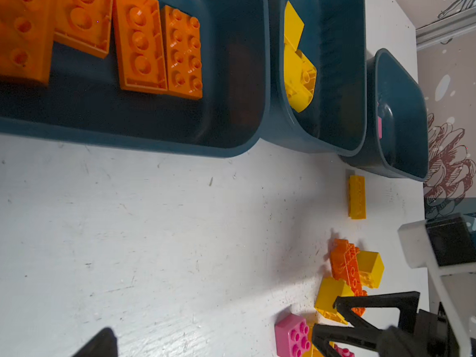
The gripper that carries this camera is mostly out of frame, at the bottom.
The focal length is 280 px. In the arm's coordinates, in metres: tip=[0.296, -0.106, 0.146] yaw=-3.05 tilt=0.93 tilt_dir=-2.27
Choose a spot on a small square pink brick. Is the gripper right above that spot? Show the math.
Small square pink brick: at (292, 328)
Where the gripper would land: (107, 281)
Offset right in the picture ≈ 0.181 m
Offset up in the picture ≈ -0.067 m
Picture right, in the arm's axes = (cos(yaw), sin(yaw)) = (cos(-3.05), sin(-3.05)) = (-0.996, -0.091)
Picture up, in the arm's axes = (-sin(yaw), cos(yaw)) = (0.091, -0.996)
Move = offset right × picture right + offset up × picture up = 0.181 × (-0.996, -0.091) + (-0.067) × (0.091, -0.996) = (-0.186, 0.050) m
New position = tip + move = (0.296, -0.106) + (-0.186, 0.050) = (0.110, -0.056) m
Length of the move = √((-0.186)² + 0.050²) = 0.193 m
Lined up (within 0.02 m)? 0.193 ≥ 0.02, so no
